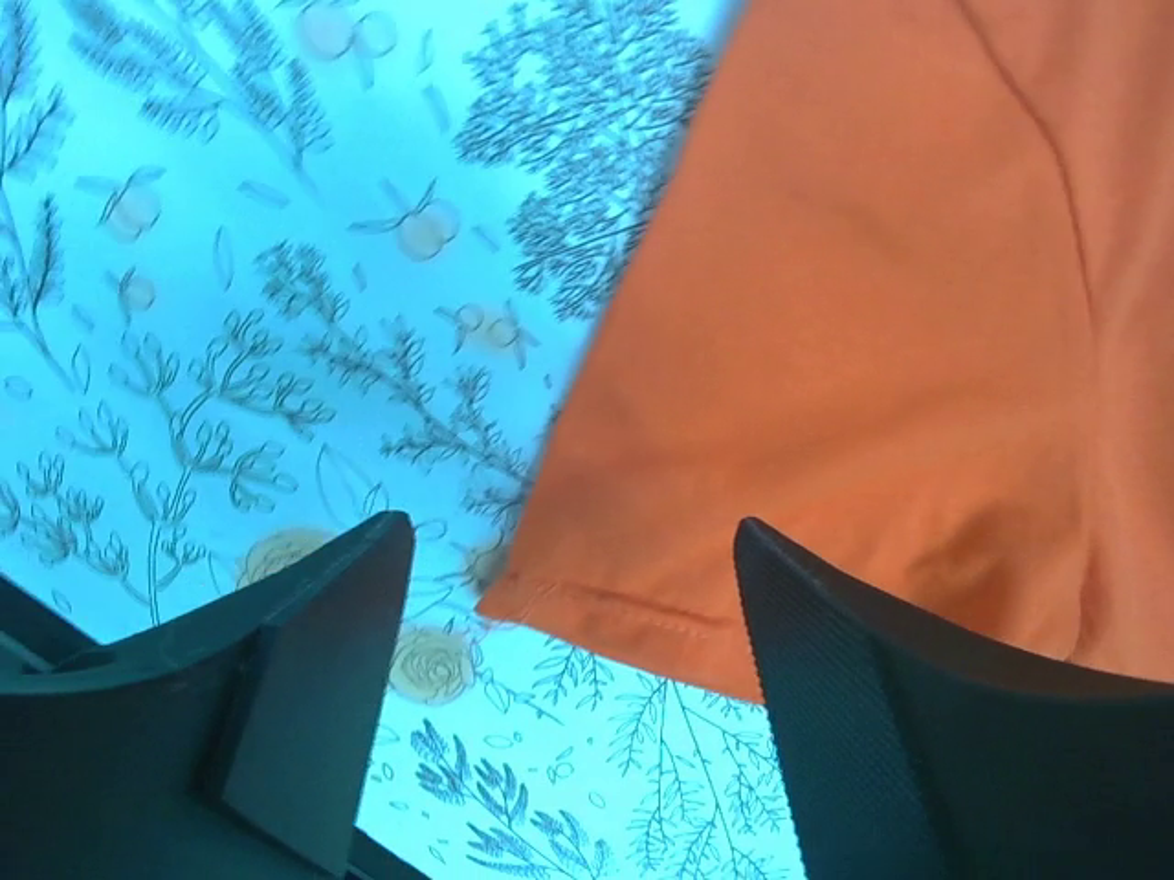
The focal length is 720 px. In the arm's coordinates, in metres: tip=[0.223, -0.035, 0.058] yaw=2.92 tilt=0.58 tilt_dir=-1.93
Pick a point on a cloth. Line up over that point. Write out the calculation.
Cloth: pixel (883, 340)
Spot straight below the gripper: (552, 464)
Offset right in the picture ≈ 0.086 m
Offset up in the picture ≈ 0.033 m
Picture right, in the arm's axes = (cos(yaw), sin(yaw)) = (cos(2.92), sin(2.92)) = (-0.976, 0.220)
Picture up, in the arm's axes = (-sin(yaw), cos(yaw)) = (-0.220, -0.976)
Move = offset right · picture right + offset up · picture up = 0.086 · (-0.976, 0.220) + 0.033 · (-0.220, -0.976) = (-0.091, -0.013) m
Goal = tip + move = (0.223, -0.035) + (-0.091, -0.013) = (0.132, -0.048) m
Distance to move = √((-0.091)² + (-0.013)²) = 0.092 m
Lined up before moving (within 0.02 m)? 0.092 ≥ 0.02, so no
